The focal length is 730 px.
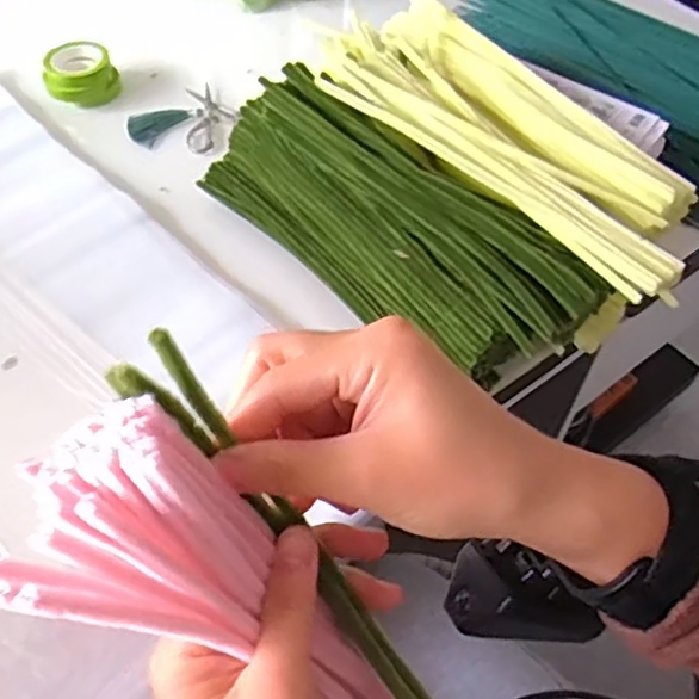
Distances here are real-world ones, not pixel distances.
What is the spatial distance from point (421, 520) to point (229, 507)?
0.06 m

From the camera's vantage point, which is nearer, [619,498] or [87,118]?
[619,498]

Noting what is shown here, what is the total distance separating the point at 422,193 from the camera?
19.85 inches

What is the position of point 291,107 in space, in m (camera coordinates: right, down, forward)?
(-0.045, -0.186, 0.561)

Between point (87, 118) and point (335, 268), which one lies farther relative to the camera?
point (87, 118)

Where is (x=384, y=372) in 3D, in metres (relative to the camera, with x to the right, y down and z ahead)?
(0.011, 0.007, 0.227)

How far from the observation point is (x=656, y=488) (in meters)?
0.25

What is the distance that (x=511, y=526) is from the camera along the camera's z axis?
0.748ft

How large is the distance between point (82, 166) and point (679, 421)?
0.98 m

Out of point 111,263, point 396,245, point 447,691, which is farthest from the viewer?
point 111,263

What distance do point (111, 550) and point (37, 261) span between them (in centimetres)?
43.8

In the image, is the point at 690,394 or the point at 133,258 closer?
the point at 133,258

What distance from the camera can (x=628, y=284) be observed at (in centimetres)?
45.6

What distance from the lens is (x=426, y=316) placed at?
50.4 cm

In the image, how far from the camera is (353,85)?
0.57 metres

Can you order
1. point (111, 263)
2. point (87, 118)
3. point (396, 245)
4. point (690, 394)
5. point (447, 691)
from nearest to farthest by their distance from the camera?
point (447, 691)
point (396, 245)
point (111, 263)
point (87, 118)
point (690, 394)

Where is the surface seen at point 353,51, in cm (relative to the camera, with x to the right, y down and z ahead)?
(0.4, -24.8, 60.6)

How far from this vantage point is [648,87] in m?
0.71

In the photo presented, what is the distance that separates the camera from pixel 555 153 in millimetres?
561

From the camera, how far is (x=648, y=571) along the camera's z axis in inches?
9.84

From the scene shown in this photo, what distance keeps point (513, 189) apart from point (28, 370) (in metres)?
0.36

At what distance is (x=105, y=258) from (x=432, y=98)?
288mm

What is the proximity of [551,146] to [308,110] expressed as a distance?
19.0 centimetres
